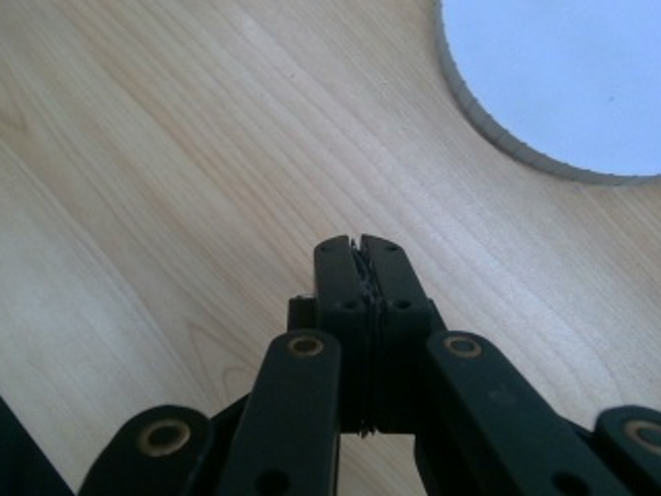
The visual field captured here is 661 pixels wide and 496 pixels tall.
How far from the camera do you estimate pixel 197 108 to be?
23.1cm

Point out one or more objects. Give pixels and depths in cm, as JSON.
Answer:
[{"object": "base plate", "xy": [593, 83], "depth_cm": 20.9}]

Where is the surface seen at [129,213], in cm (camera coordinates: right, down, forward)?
(-10.4, -1.8, 22.8)

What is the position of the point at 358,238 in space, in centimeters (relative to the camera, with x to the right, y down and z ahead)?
(1.3, -0.4, 22.0)

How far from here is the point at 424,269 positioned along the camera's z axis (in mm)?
217

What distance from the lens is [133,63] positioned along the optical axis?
23.5cm

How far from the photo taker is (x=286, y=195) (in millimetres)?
224

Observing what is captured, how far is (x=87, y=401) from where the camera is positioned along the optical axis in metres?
0.22

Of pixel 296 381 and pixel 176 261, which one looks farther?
pixel 176 261

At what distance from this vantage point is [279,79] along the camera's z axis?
0.23 m

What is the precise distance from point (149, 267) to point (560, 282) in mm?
200

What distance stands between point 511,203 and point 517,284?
0.04 metres

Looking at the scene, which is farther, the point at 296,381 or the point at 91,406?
the point at 91,406

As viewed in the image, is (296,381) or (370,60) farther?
(370,60)

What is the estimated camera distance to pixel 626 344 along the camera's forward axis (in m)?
0.21

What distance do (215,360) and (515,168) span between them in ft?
0.57

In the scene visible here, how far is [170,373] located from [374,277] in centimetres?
16.2

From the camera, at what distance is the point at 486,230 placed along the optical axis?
0.22 m
